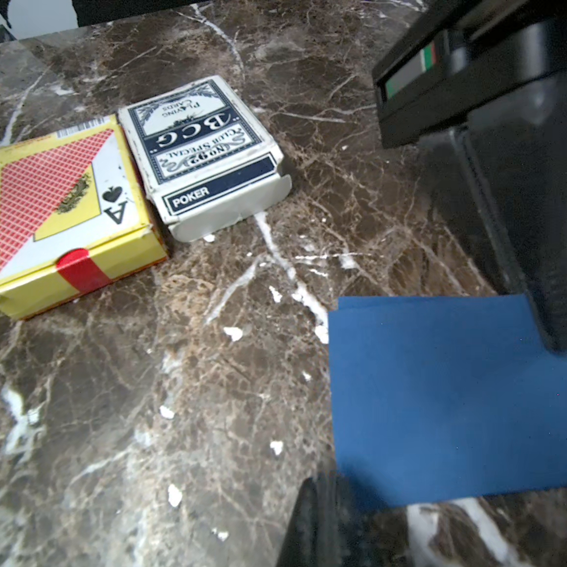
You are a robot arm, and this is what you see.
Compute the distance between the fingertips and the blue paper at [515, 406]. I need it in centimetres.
7
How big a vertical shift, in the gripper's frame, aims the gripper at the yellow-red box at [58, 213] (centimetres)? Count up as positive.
5
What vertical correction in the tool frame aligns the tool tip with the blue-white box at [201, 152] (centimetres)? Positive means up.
8
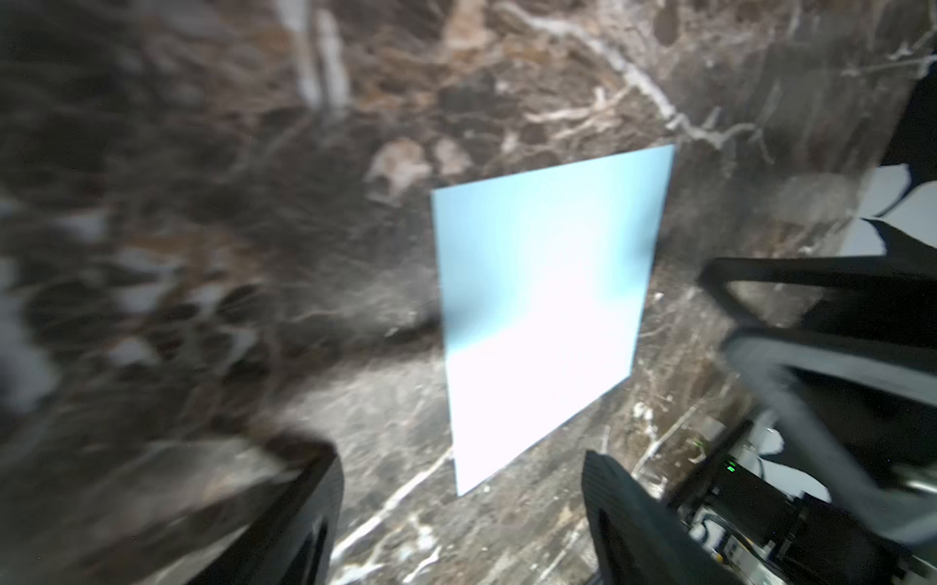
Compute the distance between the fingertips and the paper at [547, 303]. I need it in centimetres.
6
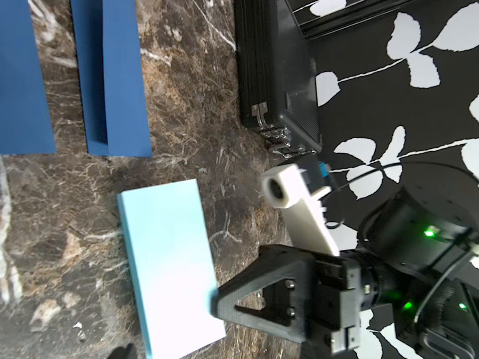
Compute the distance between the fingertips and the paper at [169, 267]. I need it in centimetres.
10
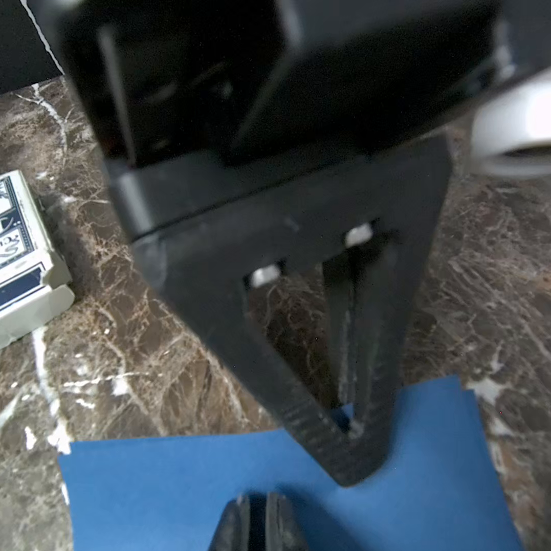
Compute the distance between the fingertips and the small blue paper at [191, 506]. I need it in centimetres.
2
